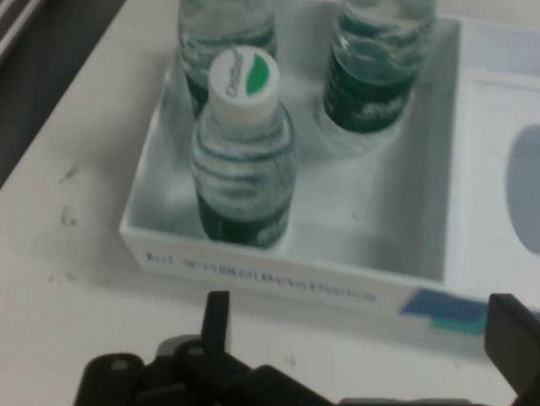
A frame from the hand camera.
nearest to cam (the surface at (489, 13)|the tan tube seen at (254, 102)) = Can't see any tan tube
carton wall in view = Yep
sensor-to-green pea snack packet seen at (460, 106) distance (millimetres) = No green pea snack packet in this image
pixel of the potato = No potato in view
